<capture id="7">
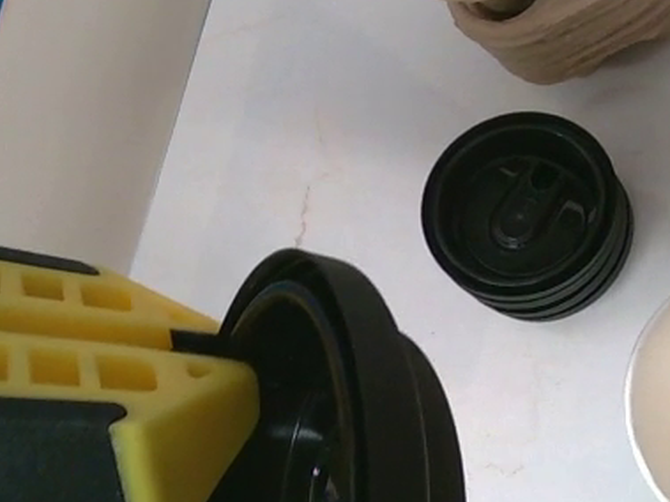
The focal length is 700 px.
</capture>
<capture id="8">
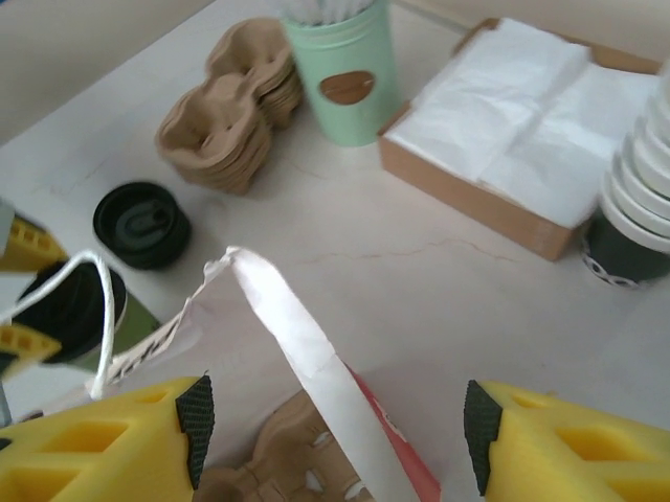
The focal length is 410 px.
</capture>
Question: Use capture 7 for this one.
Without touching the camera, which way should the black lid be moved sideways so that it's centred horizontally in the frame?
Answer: Left.

